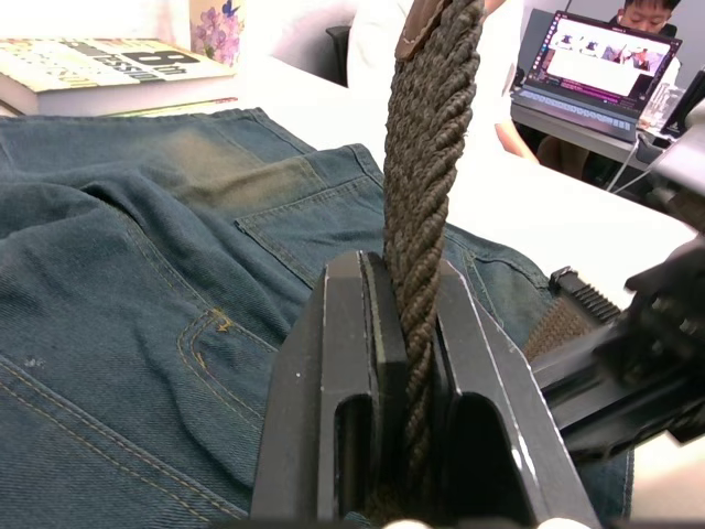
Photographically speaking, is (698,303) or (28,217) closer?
(698,303)

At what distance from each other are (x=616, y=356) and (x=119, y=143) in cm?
41.1

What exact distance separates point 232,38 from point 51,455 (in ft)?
1.895

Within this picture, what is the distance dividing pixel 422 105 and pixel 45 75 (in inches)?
19.05

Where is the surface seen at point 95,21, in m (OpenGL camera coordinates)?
(-0.318, 0.303, -0.542)

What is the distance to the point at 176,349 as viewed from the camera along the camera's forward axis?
0.717ft

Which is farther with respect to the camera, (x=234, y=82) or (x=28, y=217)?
(x=234, y=82)

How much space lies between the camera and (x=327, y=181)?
416 millimetres

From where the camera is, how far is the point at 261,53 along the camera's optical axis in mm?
793

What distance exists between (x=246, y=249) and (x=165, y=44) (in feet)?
1.581

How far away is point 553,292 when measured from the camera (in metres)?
0.214

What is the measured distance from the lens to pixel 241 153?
1.444ft

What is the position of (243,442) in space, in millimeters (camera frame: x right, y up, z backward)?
(-45, -78, -188)

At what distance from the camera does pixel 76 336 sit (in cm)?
20.6

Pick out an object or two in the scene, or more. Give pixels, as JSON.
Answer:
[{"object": "laptop", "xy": [600, 73]}]

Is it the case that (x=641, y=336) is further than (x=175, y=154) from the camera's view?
No

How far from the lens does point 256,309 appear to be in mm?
255

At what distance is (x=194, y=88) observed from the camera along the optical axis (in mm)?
506
